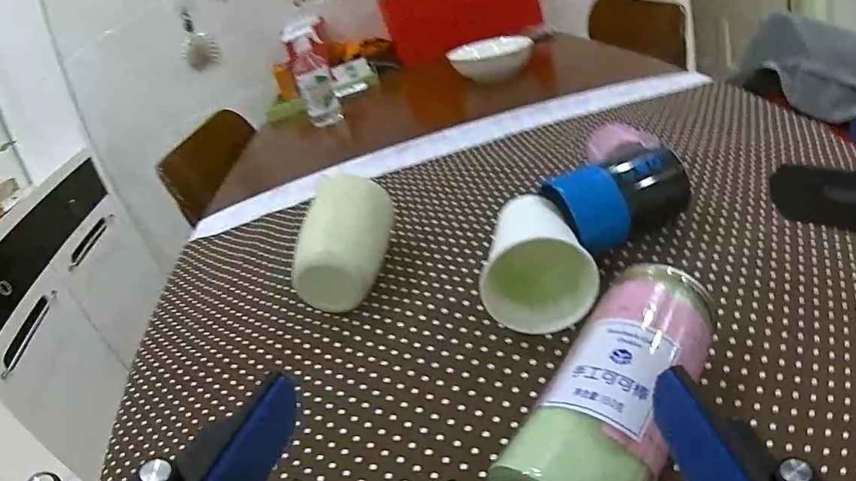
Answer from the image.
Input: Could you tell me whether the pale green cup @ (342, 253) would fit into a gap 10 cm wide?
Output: yes
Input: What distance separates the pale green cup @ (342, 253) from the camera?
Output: Approximately 34 cm.
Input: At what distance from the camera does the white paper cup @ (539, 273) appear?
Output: Maybe 30 cm.
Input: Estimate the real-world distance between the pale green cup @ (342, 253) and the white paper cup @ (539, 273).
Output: Around 15 cm, point to point.
